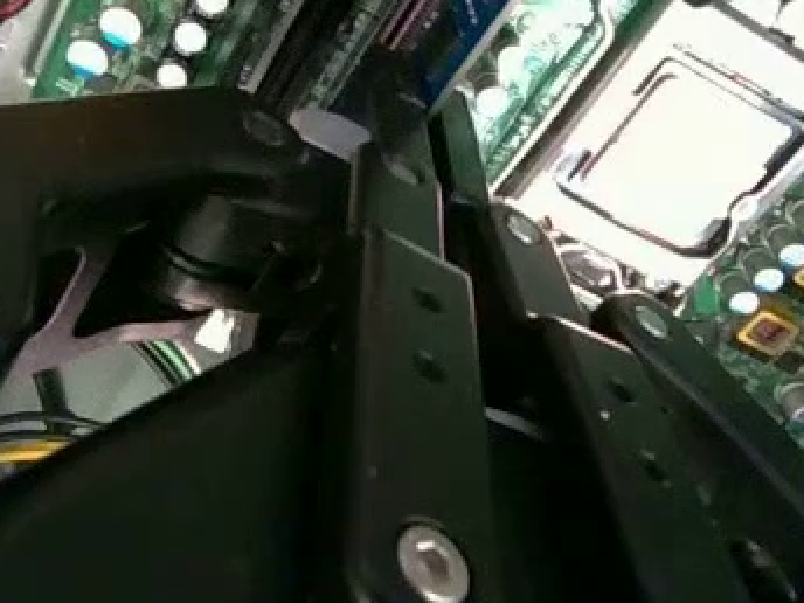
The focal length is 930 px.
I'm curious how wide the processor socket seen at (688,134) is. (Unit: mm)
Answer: 55 millimeters.
